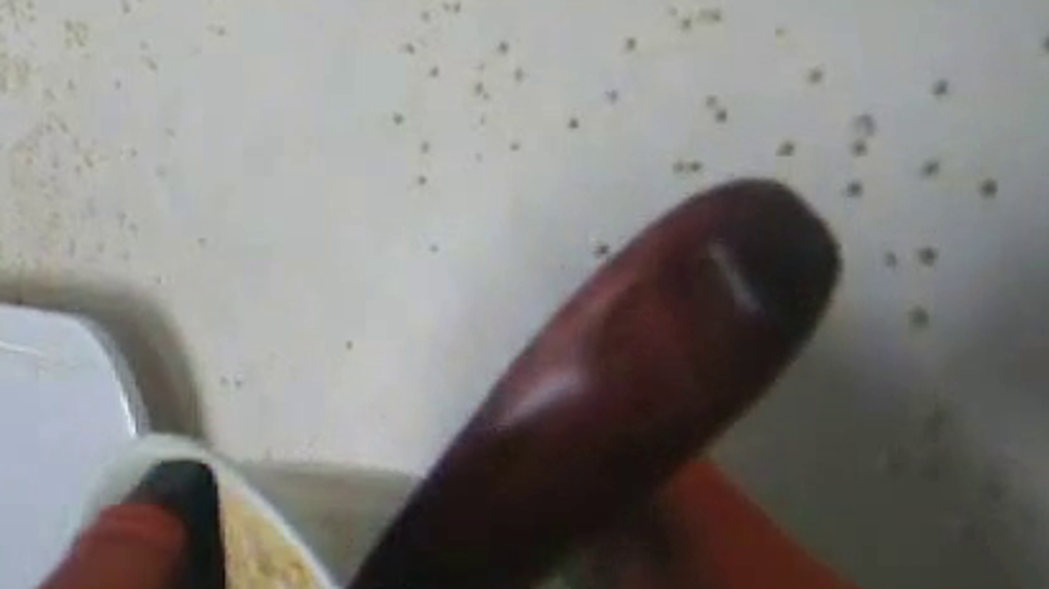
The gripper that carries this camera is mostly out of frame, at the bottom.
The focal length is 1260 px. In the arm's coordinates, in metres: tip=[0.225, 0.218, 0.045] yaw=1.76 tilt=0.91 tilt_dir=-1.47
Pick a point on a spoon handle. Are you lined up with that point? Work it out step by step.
Spoon handle: at (612, 387)
Going straight down, the gripper lands at: (419, 560)
Gap right in the picture ≈ 0.026 m
Gap up in the picture ≈ 0.029 m
Picture right, in the arm's axes = (cos(yaw), sin(yaw)) = (cos(1.76), sin(1.76)) = (-0.188, 0.982)
Picture up, in the arm's axes = (-sin(yaw), cos(yaw)) = (-0.982, -0.188)
Move = gap right × picture right + gap up × picture up = 0.026 × (-0.188, 0.982) + 0.029 × (-0.982, -0.188) = (-0.033, 0.020) m
Target = tip + move = (0.225, 0.218) + (-0.033, 0.020) = (0.192, 0.238) m
Distance to move = √((-0.033)² + 0.020²) = 0.039 m
Lined up (within 0.02 m)? 0.039 ≥ 0.02, so no
